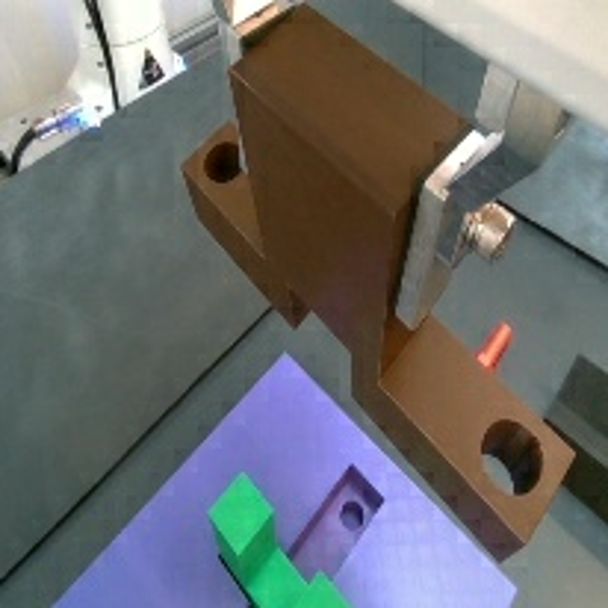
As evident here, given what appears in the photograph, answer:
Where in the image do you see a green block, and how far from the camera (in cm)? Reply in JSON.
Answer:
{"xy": [281, 582], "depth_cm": 31.1}

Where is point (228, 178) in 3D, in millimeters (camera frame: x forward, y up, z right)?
(245, 50, -40)

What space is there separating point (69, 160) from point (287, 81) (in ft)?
1.093

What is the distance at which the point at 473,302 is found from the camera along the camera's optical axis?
52.4cm

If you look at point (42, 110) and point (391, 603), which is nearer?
point (391, 603)

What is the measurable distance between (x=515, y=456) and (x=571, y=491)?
286 millimetres

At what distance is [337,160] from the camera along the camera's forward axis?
121 mm

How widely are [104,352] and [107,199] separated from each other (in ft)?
0.343

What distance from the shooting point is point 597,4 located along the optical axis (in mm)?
56

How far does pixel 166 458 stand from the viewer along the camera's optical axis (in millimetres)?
431

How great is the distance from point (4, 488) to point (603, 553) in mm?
496

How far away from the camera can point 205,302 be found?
473 mm

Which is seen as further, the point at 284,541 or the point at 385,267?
the point at 284,541

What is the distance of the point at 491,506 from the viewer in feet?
0.510

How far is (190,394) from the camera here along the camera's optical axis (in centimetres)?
46.7

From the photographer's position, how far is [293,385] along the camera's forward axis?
405 mm

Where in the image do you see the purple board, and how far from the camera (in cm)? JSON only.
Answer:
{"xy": [160, 594], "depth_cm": 31.8}

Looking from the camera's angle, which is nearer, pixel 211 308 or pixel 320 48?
pixel 320 48

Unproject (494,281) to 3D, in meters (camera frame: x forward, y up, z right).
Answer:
(0.540, 0.019, 0.224)
